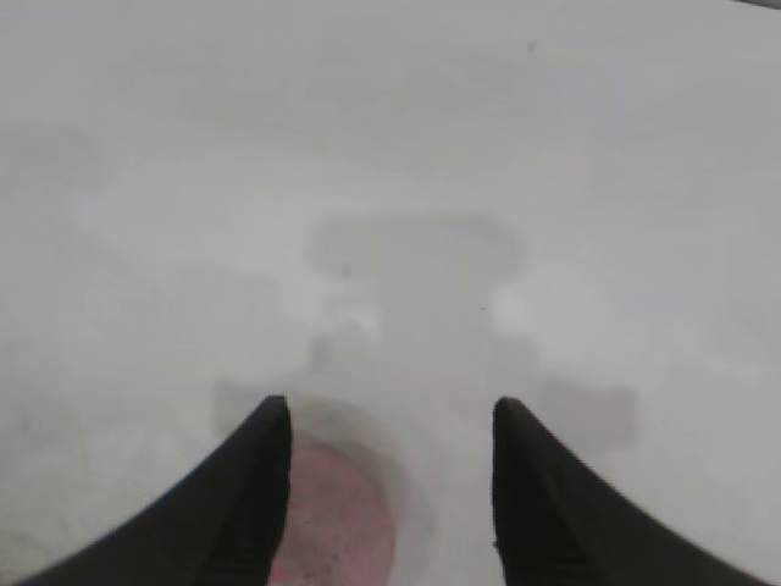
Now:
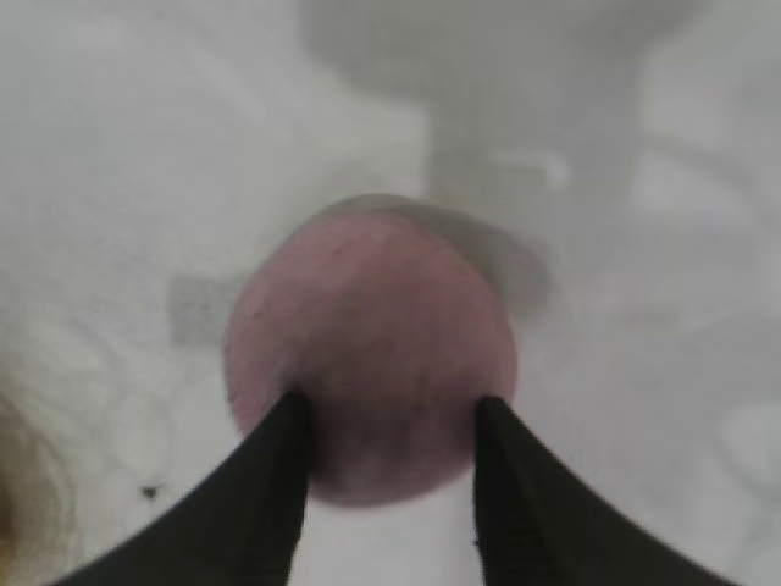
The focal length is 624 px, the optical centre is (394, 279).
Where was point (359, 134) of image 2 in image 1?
[293, 381]
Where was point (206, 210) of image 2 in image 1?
[194, 438]
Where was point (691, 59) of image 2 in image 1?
[470, 328]
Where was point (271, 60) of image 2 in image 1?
[239, 343]
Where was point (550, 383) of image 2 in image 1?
[427, 534]
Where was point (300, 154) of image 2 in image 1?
[257, 396]
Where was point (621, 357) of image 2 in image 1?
[467, 508]
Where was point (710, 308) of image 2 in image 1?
hidden
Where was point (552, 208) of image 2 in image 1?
[411, 415]
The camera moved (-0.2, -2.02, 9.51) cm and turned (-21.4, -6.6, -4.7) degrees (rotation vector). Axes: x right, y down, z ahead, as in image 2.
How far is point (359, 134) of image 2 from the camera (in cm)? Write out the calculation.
In image 1: (293, 381)
Lens distortion: small
With the camera's turn undone = (293, 381) rotated by (21.4, 6.6, 4.7) degrees = (367, 139)
Disparity in x = 367 - 359 = 8 px, too small to triangulate
Depth by eye ≈ 14.1 cm
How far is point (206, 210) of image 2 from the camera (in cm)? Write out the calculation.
In image 1: (194, 438)
Lens distortion: small
With the camera's turn undone = (194, 438) rotated by (21.4, 6.6, 4.7) degrees = (272, 187)
Disparity in x = 272 - 206 = 66 px
Pixels from centre = 272 - 394 = -122 px
Depth = (focal length × move right - pixels from centre × move ahead) / disparity = (624 × (-0.2) - (-122) × 9.51) / 66 = (-124.8 - (-1160.22)) / 66 = 1035.42 / 66 = 15.7 cm
